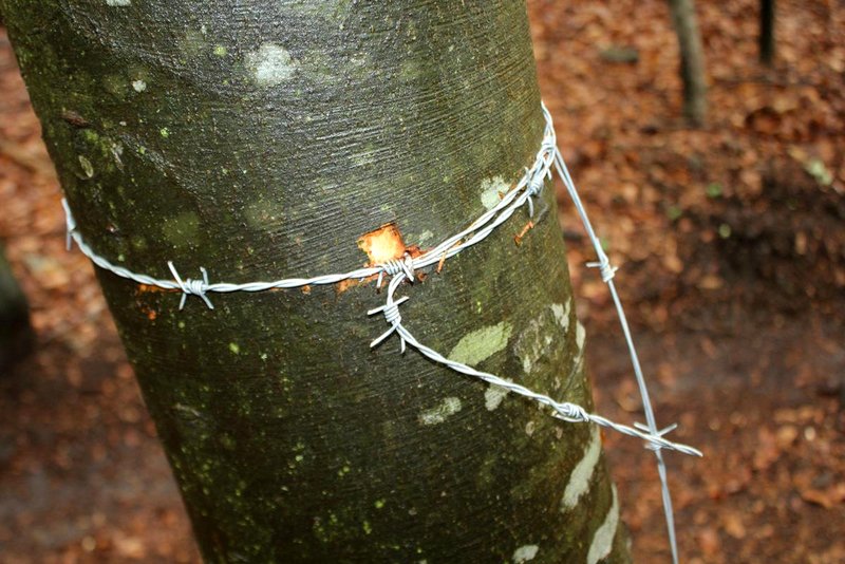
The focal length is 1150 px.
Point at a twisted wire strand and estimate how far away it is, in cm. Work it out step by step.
Position in the image: (510, 387)
Endpoints: (368, 314), (700, 453)
Apparent size = √((700 - 368)² + (453 - 314)²) = 360 px
Real size ≈ 18.3 cm
Depth = focal length · real size / apparent size = 1150 · 18.3 / 360 = 58.5 cm
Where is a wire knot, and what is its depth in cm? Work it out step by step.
Position in the image: (390, 319)
Endpoints: (380, 343), (391, 293)
Apparent size = √((391 - 380)² + (343 - 293)²) = 51 px
Real size ≈ 2.4 cm
Depth = focal length · real size / apparent size = 1150 · 2.4 / 51 = 54.1 cm
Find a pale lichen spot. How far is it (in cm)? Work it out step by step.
Position in the image: (582, 472)
Endpoints: (565, 510), (598, 429)
Apparent size = √((598 - 565)² + (510 - 429)²) = 87 px
Real size ≈ 4.7 cm
Depth = focal length · real size / apparent size = 1150 · 4.7 / 87 = 62.1 cm
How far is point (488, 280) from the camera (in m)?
0.556
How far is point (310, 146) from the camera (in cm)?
51.2
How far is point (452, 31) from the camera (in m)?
0.532
